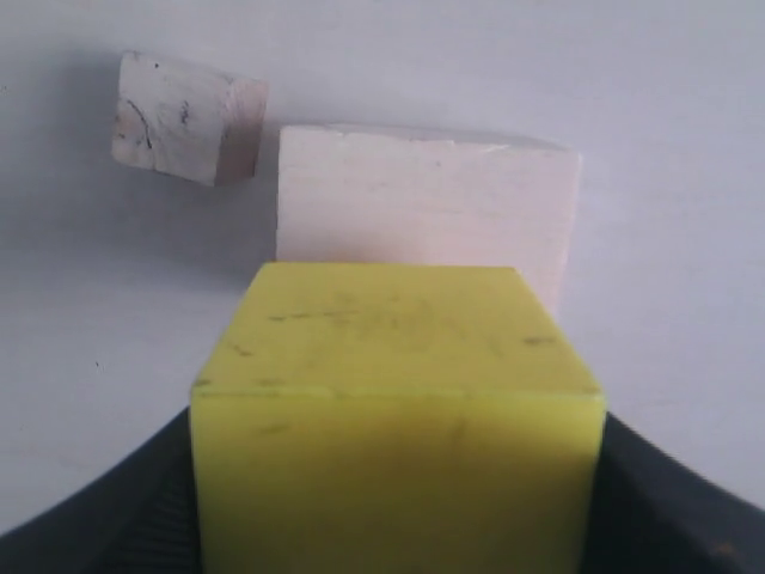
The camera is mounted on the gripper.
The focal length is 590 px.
In a nearest-first ordering of the large cube seen at <397, 417> and the smallest cube seen at <189, 118> by distance from the camera, would placing the smallest cube seen at <189, 118> second be correct or wrong? -> Correct
If the large cube seen at <397, 417> and the smallest cube seen at <189, 118> were accidentally swapped, on which side of the large cube seen at <397, 417> would the smallest cube seen at <189, 118> then be, right or left? -> Right
When pixel columns are numbered from the left, which object has the smaller column index, the large cube seen at <397, 417> or the smallest cube seen at <189, 118>? -> The smallest cube
If the true camera distance of the smallest cube seen at <189, 118> were mistakenly recorded as the distance of the large cube seen at <397, 417>, would the recorded value for the large cube seen at <397, 417> be too low or too high? -> Too high
